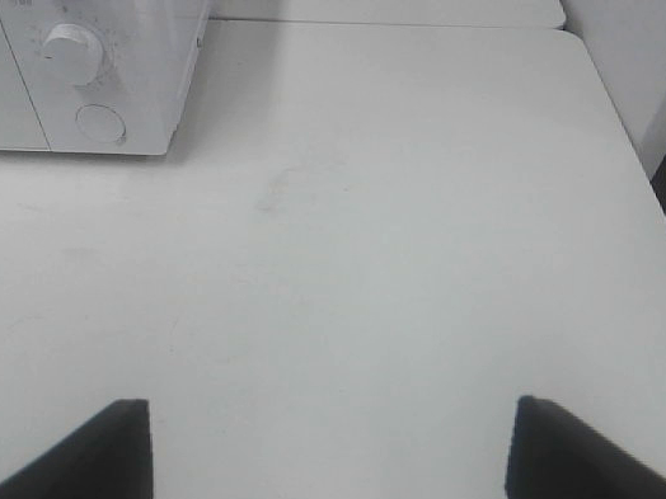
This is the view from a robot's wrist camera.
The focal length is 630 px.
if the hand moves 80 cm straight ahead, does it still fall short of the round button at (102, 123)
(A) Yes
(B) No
B
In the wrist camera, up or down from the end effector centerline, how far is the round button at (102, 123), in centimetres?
up 1.0 cm
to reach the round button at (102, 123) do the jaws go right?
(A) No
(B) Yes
A
